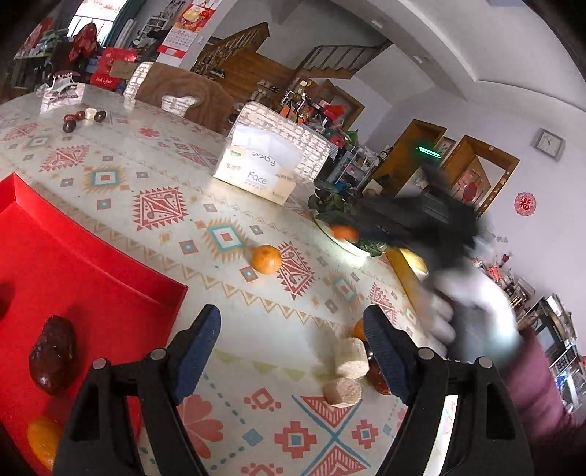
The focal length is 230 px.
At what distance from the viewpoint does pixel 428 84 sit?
2862mm

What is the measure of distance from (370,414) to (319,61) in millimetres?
5271

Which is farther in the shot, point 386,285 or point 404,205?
point 386,285

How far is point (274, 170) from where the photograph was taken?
37.5 centimetres

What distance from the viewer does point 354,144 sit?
390.9cm

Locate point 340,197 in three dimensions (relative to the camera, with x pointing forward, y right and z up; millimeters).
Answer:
(466, 103, 105)

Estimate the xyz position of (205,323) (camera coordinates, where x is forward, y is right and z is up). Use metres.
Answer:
(0.093, -0.039, -0.035)

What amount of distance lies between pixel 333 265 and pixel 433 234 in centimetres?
20.7

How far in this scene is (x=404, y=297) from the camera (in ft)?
1.436

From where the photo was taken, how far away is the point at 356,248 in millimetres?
424

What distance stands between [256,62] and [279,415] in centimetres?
462.9

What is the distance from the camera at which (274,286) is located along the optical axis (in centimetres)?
24.8

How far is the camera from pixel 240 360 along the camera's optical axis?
0.525 ft

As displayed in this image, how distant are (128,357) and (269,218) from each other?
0.286 metres

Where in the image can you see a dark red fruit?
(52, 353)

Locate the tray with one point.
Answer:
(72, 278)

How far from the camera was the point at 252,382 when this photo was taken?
15.1 centimetres

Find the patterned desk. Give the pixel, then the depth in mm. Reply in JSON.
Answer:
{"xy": [154, 204], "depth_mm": 227}

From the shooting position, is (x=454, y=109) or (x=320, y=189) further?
(x=454, y=109)

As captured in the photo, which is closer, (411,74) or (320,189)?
(320,189)
